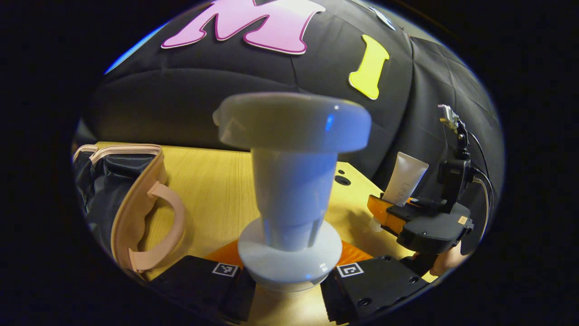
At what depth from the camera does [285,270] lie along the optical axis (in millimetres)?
62

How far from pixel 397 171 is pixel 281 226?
0.206 meters

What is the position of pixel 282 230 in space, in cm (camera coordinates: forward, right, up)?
(6.5, -0.5, -3.5)

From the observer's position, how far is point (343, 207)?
308mm

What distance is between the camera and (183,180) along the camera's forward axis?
0.243m

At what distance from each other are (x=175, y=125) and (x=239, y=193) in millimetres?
281

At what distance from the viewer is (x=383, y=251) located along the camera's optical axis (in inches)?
7.56

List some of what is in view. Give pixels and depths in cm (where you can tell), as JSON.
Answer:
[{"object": "pale bottle", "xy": [291, 190], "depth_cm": 5.3}, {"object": "suitcase", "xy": [122, 199]}]

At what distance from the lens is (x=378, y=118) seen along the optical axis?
1.550 ft

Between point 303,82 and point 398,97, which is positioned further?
point 398,97

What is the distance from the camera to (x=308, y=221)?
64 mm

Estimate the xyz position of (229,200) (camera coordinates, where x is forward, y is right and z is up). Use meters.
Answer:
(0.242, -0.115, -0.071)

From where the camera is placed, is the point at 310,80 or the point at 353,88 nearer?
the point at 310,80

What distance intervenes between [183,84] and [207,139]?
0.196m

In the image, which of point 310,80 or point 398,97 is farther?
point 398,97

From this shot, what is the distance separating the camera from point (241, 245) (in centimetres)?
7.8

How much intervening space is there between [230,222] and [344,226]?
0.206m

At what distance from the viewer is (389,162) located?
2.079 ft
